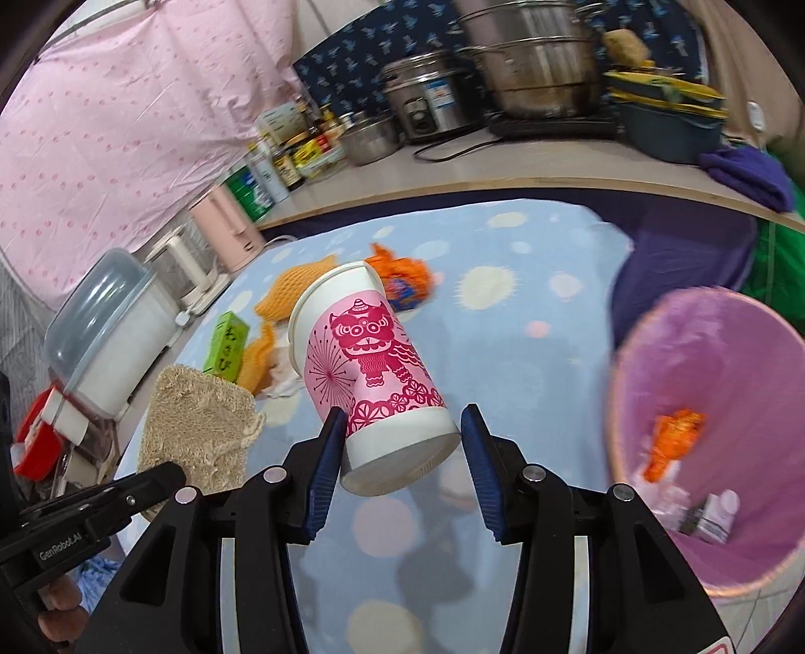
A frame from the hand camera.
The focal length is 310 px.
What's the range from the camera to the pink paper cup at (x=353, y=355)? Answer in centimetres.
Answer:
The pink paper cup at (x=353, y=355) sits about 11.1 centimetres away.
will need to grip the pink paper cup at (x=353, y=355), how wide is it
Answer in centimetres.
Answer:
That'd be about 4.6 centimetres.
